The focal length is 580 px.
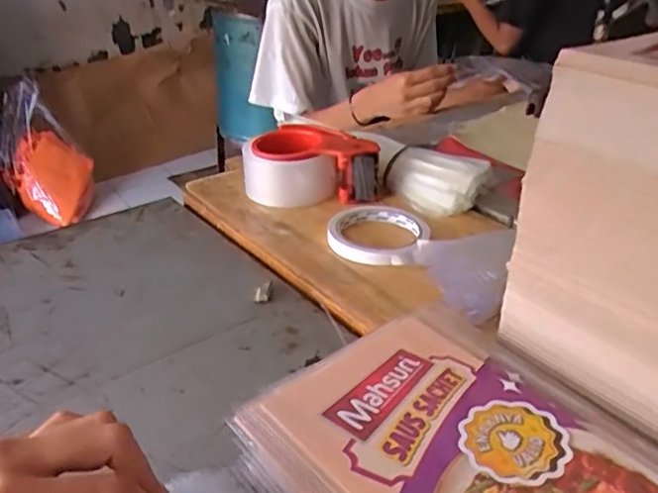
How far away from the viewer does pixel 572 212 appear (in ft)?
1.042

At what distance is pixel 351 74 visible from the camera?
3.832ft

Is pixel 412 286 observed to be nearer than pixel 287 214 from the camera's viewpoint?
Yes

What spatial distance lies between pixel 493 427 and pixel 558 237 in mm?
112

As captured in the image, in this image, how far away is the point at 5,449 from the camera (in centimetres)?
23.3

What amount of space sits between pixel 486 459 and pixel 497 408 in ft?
0.120

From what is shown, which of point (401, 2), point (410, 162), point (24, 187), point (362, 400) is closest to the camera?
point (362, 400)

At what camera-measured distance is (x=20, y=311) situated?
464 mm

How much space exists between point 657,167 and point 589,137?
0.037 m

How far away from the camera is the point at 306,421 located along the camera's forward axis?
312 mm

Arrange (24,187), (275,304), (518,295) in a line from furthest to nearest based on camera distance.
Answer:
(24,187) → (275,304) → (518,295)

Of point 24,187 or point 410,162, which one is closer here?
point 410,162

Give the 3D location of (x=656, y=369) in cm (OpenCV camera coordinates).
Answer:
(17.5, 6.6, 31.3)

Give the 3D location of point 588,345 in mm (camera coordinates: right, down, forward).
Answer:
(152, 58, 343)

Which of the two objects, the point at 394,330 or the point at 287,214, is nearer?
the point at 394,330

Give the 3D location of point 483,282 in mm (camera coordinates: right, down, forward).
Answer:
(114, 27, 433)

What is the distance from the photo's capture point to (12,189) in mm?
2274

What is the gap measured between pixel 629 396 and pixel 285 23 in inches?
35.54

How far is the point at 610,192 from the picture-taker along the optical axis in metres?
0.295

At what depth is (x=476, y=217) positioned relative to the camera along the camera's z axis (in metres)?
0.624

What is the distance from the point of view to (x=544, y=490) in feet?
0.912

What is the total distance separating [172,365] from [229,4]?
1891mm

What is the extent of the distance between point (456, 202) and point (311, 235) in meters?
0.150
